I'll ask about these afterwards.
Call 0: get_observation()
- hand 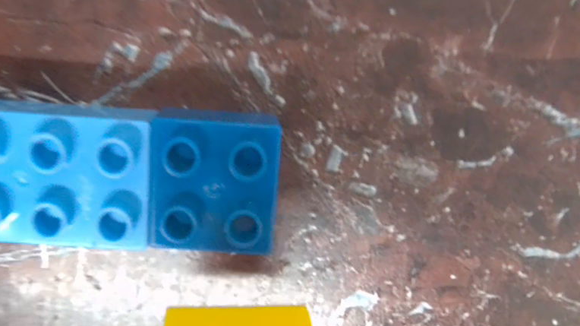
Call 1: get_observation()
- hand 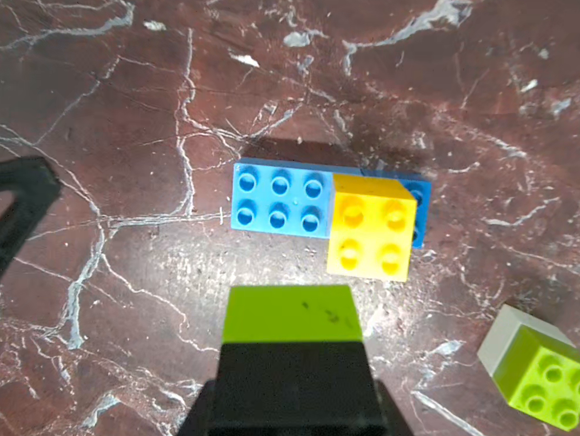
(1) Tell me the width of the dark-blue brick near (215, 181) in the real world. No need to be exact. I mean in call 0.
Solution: 3 cm
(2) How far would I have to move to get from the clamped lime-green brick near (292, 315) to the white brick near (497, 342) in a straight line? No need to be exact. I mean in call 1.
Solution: 17 cm
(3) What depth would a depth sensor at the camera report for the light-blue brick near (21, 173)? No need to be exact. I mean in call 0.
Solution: 13 cm
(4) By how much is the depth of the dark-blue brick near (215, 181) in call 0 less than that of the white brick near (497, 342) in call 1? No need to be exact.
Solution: 8 cm
